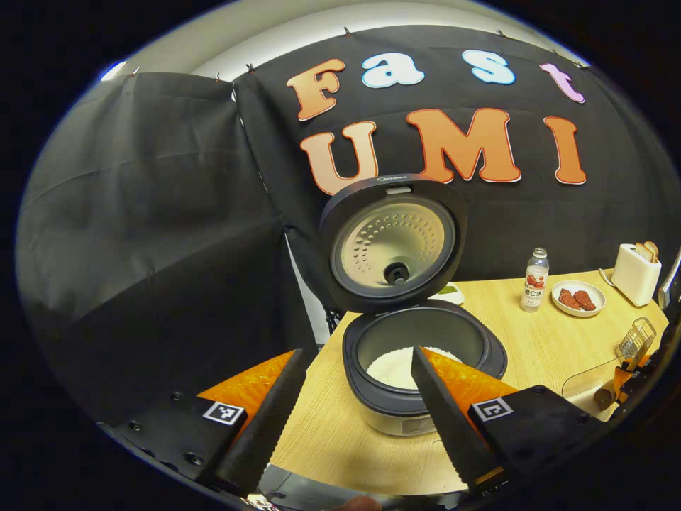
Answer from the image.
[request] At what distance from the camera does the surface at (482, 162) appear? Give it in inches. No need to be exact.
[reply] About 22in.
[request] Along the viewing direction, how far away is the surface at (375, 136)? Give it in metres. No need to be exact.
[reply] 0.68m from the camera.
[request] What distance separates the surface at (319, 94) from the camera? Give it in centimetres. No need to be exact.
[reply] Approximately 69cm.
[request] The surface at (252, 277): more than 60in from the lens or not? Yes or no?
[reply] No
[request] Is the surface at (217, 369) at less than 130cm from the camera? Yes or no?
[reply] Yes
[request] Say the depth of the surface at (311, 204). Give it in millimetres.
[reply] Looks like 969mm.
